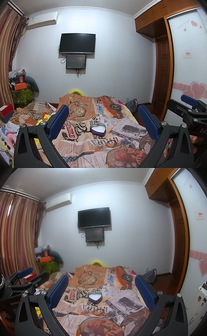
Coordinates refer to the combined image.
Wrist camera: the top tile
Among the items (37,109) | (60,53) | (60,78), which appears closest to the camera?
(37,109)

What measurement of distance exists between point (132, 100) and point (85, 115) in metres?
1.59

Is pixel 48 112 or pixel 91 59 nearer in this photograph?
pixel 48 112

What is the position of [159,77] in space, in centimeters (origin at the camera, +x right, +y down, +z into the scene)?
(150.0, -17.5, 185.3)

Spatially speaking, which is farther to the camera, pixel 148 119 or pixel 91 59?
pixel 91 59

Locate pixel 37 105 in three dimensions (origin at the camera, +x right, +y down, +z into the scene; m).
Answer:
(-0.977, 0.321, 0.919)

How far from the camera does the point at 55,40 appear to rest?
1.37 meters

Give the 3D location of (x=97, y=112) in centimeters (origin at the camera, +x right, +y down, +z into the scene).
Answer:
(-5.4, 28.3, 78.0)

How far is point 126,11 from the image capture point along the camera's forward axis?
147.7 cm

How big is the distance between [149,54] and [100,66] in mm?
1454

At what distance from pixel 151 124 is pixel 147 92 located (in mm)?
2407

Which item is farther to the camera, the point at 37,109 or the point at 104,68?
the point at 104,68

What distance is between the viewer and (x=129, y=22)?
65.99 inches

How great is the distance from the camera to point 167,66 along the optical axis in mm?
1598

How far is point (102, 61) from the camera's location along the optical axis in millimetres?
1692

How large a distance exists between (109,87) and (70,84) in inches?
32.70

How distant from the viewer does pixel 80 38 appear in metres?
1.43

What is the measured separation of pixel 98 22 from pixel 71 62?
1131mm

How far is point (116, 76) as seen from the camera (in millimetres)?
1823

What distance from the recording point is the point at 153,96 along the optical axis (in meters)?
2.08

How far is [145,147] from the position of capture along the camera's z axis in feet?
0.95

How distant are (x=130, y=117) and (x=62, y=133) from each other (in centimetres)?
67.4

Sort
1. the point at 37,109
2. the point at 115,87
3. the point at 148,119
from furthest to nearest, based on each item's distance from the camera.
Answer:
1. the point at 115,87
2. the point at 37,109
3. the point at 148,119
